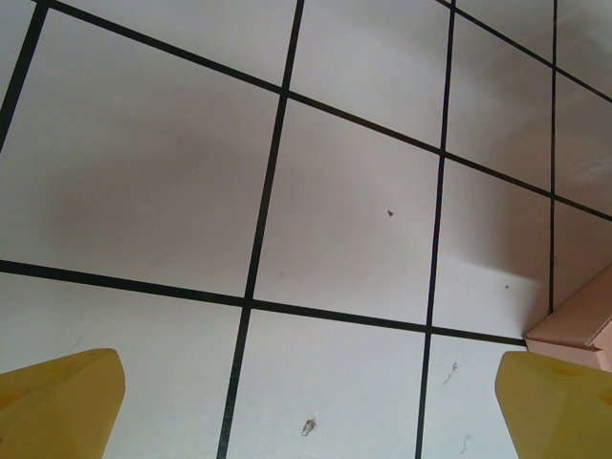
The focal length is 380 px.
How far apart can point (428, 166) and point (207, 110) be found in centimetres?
12.4

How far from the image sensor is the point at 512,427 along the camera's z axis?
0.294 ft

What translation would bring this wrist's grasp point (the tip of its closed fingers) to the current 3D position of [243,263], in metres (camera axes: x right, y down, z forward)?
(-0.028, -0.021, 0.069)

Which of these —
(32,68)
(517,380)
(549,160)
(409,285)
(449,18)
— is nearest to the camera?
(517,380)

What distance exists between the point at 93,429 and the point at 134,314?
6.4 cm

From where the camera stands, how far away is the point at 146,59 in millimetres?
156

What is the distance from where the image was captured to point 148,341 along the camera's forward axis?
0.471ft

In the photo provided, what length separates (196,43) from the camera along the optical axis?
0.17 metres

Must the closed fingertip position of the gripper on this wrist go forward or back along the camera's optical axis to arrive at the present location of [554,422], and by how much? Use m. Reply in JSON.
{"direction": "back", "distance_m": 0.020}

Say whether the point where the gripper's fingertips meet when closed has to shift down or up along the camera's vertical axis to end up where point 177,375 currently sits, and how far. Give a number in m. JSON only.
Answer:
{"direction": "down", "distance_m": 0.022}

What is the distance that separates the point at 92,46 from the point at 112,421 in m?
0.14

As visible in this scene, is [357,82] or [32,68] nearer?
[32,68]

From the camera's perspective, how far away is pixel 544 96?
0.877 feet

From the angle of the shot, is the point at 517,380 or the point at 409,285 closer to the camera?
the point at 517,380

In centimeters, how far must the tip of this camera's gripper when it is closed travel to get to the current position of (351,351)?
9.0

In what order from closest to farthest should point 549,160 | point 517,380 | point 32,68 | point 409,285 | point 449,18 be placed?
point 517,380, point 32,68, point 409,285, point 449,18, point 549,160

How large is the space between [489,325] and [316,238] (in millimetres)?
120

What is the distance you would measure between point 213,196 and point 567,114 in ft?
0.88

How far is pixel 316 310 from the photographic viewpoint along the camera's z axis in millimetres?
174

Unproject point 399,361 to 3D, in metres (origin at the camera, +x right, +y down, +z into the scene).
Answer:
(0.048, 0.065, 0.189)

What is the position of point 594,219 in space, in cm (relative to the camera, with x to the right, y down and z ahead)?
(21.3, -0.9, 27.4)

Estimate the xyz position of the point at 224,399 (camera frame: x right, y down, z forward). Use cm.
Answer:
(-3.2, 6.8, 15.2)

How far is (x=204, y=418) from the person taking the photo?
148 millimetres

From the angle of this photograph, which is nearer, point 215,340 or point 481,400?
point 215,340

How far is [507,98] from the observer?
0.25m

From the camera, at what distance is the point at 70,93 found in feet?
0.47

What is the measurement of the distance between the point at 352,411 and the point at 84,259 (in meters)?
0.13
